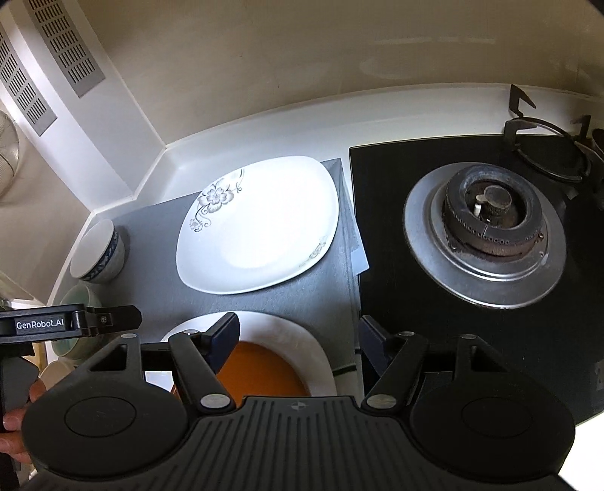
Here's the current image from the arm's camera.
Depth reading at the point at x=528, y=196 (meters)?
Approx. 0.229 m
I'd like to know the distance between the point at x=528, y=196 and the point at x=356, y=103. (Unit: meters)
Approx. 0.313 m
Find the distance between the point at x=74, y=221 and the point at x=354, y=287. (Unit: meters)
Approx. 0.547 m
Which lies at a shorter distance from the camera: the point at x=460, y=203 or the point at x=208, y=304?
The point at x=460, y=203
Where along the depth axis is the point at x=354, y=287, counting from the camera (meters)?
Approx. 0.268 m
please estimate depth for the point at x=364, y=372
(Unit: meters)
Approx. 0.219 m
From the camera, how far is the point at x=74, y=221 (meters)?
Approx. 0.431 m
